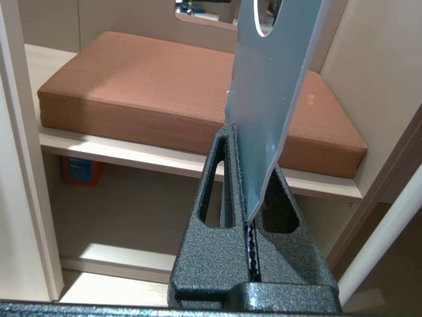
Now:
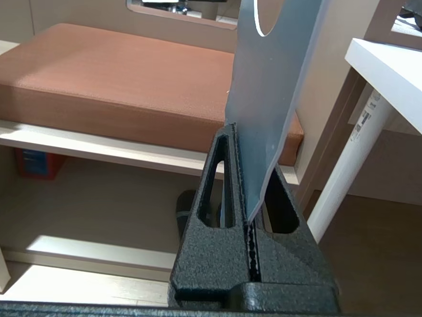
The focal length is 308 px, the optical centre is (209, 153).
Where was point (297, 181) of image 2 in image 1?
[360, 195]
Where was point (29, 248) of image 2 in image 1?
[81, 256]
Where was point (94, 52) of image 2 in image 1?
[150, 62]
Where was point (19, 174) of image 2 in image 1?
[63, 180]
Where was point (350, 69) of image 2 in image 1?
out of view
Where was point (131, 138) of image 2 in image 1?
[196, 149]
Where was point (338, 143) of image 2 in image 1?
[409, 158]
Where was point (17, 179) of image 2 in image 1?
[61, 185]
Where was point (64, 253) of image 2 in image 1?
[116, 261]
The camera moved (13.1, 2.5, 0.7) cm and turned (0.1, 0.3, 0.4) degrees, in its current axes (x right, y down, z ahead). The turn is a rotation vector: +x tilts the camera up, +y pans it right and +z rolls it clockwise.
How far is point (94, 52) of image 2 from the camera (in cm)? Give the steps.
Match in image 1: (150, 62)
Lens distortion: small
With the camera's turn undone = (150, 62) rotated by (-0.1, -0.3, -0.4) degrees = (148, 63)
Parallax in x = 148 − 94 = 54 px
Pixels from centre = 148 − 209 = -61 px
Depth = (focal length × move right − pixels from centre × move ahead) / parallax = (308 × 13.1 − (-61) × 0.7) / 54 = (4034.8 − (-42.7)) / 54 = 4077.5 / 54 = 75.5 cm
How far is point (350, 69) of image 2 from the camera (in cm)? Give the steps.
Match in image 1: out of view, so can't triangulate
Estimated depth ≈ 48.2 cm
